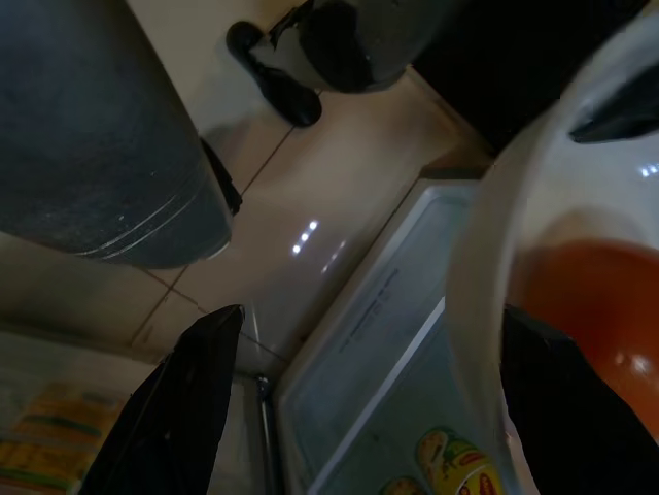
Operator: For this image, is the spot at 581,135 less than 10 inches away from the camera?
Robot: Yes
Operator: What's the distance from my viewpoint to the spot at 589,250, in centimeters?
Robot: 14.0 centimeters
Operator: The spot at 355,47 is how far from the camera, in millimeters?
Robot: 382 millimeters
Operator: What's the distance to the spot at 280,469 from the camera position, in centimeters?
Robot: 61.8 centimeters
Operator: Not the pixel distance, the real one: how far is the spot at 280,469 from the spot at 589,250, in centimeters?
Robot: 60.6 centimeters
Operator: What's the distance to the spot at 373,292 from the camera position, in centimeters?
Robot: 72.8 centimeters
